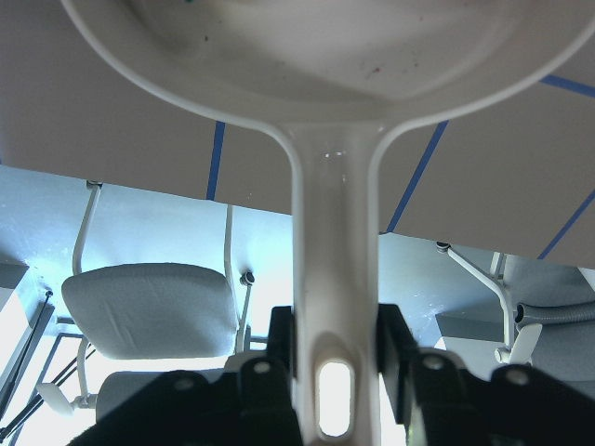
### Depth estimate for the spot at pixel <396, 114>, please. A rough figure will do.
Looking through the camera, the spot at pixel <396, 114> is about 0.17 metres away.

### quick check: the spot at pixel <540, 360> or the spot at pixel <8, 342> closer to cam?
Of the spot at pixel <540, 360> and the spot at pixel <8, 342>, the one in front from the camera's view is the spot at pixel <540, 360>.

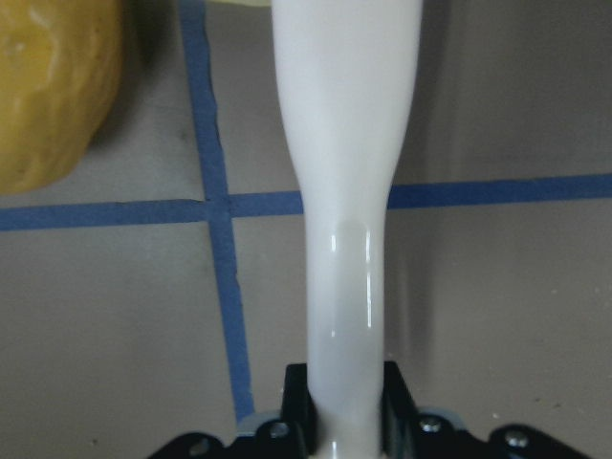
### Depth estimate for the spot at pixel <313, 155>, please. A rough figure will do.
Looking through the camera, the spot at pixel <313, 155> is about 0.12 metres away.

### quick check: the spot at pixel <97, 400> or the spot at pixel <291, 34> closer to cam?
Of the spot at pixel <97, 400> and the spot at pixel <291, 34>, the one in front from the camera's view is the spot at pixel <291, 34>.

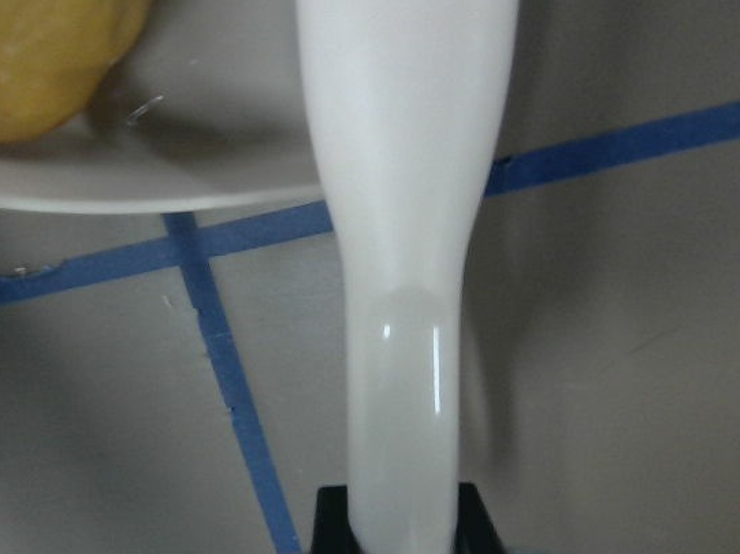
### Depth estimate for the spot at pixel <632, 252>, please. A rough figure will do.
Looking through the camera, the spot at pixel <632, 252> is about 0.19 metres away.

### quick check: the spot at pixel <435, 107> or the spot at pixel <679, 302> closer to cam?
Of the spot at pixel <435, 107> and the spot at pixel <679, 302>, the one in front from the camera's view is the spot at pixel <435, 107>.

